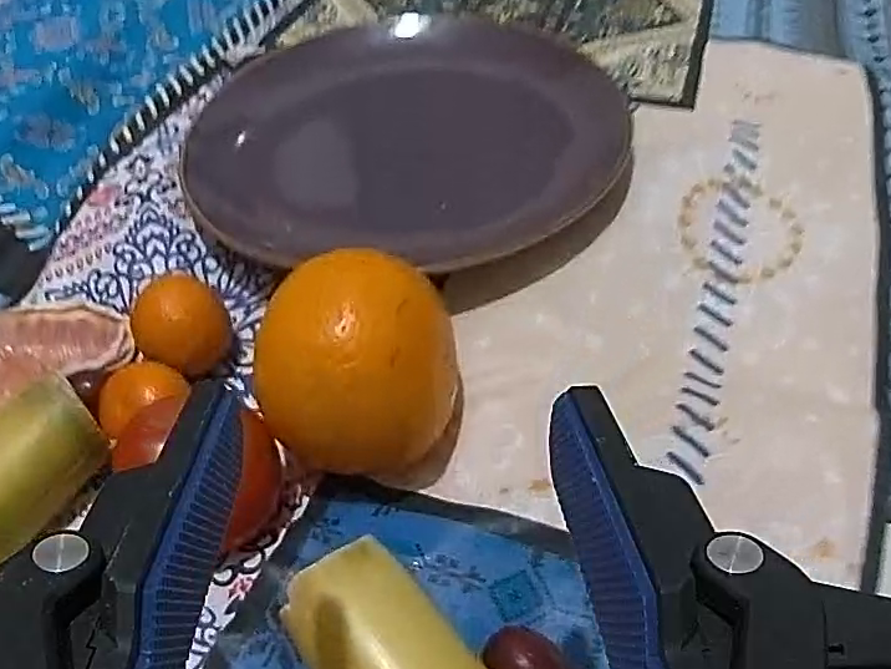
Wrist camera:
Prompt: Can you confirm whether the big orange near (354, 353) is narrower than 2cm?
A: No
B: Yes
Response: A

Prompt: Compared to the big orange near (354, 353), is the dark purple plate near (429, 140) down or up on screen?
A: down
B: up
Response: B

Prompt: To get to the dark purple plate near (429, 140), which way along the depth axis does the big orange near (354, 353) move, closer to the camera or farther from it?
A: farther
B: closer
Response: A

